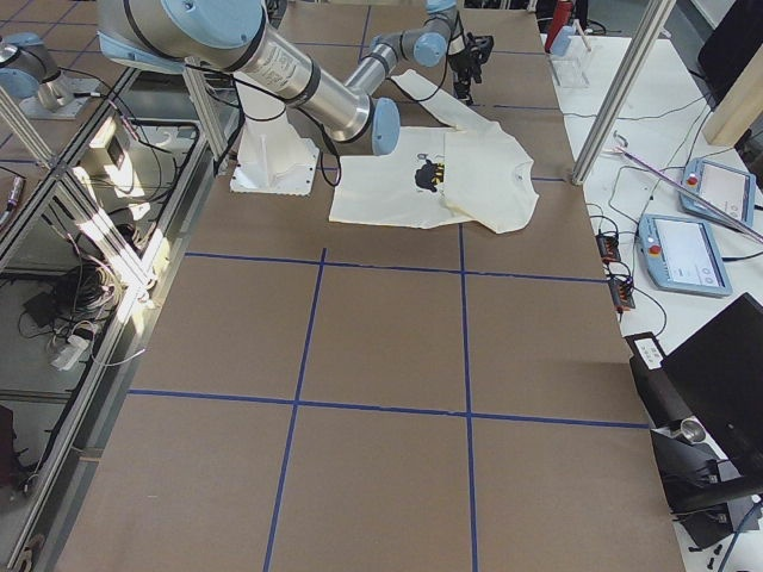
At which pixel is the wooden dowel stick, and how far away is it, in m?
(584, 39), 1.858 m
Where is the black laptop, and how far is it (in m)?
(719, 370), 0.863 m
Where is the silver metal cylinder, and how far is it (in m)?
(693, 430), 1.056 m
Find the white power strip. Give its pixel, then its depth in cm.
(75, 346), 184.0 cm
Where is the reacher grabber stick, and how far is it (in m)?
(662, 174), 1.606 m
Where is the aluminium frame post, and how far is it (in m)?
(653, 23), 1.017 m
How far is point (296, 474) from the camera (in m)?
0.936
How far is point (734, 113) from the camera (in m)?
1.609
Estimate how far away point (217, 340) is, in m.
1.116
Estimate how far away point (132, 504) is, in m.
0.902
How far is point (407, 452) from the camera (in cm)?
96.1
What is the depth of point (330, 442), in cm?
97.2
